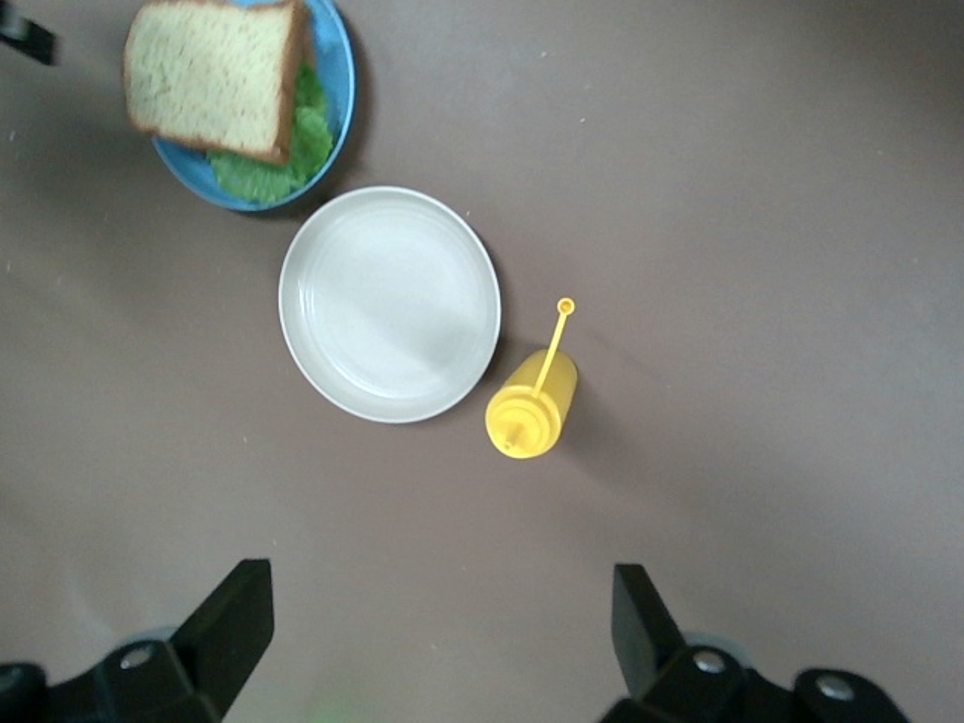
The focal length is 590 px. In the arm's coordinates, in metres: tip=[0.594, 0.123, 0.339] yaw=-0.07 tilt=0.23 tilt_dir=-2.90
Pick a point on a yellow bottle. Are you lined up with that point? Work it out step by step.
Yellow bottle: at (527, 410)
Going straight down, the gripper lands at: (535, 403)
Offset right in the image: about -0.005 m
Offset up in the image: about -0.004 m
Image right, in the arm's axes = (cos(yaw), sin(yaw)) = (cos(-0.07), sin(-0.07)) = (0.998, -0.070)
Image up, in the arm's axes = (-sin(yaw), cos(yaw)) = (0.070, 0.998)
Move = offset right * image right + offset up * image up = -0.005 * (0.998, -0.070) + (-0.004) * (0.070, 0.998) = (-0.005, -0.004) m
Goal = tip + move = (0.594, 0.123) + (-0.005, -0.004) = (0.589, 0.119) m
Length of the move = sqrt((-0.005)^2 + (-0.004)^2) = 0.006 m
Lined up (within 0.02 m)? 0.006 < 0.02, so yes
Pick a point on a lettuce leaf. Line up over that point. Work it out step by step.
Lettuce leaf: at (249, 179)
Going straight down, the gripper lands at: (535, 403)
Offset right in the image: about -0.258 m
Offset up in the image: about 0.153 m
Image right, in the arm's axes = (cos(yaw), sin(yaw)) = (cos(-0.07), sin(-0.07)) = (0.998, -0.070)
Image up, in the arm's axes = (-sin(yaw), cos(yaw)) = (0.070, 0.998)
Move = offset right * image right + offset up * image up = -0.258 * (0.998, -0.070) + 0.153 * (0.070, 0.998) = (-0.247, 0.171) m
Goal = tip + move = (0.594, 0.123) + (-0.247, 0.171) = (0.347, 0.294) m
Length of the move = sqrt((-0.247)^2 + 0.171^2) = 0.300 m
Lined up before the move (within 0.02 m)? 0.300 >= 0.02, so no
